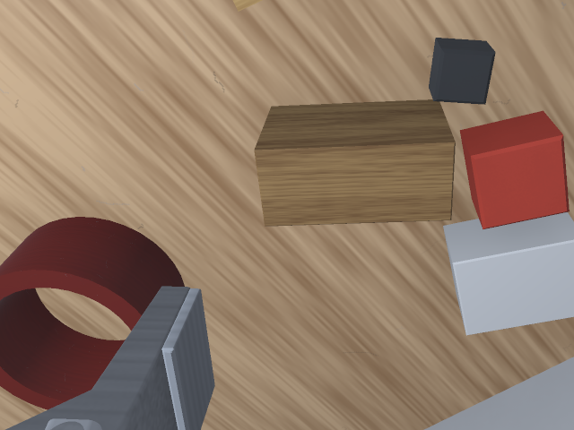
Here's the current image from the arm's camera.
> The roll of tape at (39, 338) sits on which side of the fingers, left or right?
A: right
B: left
B
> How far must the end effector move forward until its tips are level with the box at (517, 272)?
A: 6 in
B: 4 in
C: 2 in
A
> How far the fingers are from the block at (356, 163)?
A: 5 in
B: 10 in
A
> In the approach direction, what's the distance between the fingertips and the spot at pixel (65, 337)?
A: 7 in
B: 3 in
A
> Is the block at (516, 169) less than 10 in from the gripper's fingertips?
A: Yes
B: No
A
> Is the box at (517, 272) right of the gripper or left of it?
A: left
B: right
B
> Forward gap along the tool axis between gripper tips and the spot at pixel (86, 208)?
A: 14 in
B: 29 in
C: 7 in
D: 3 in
C
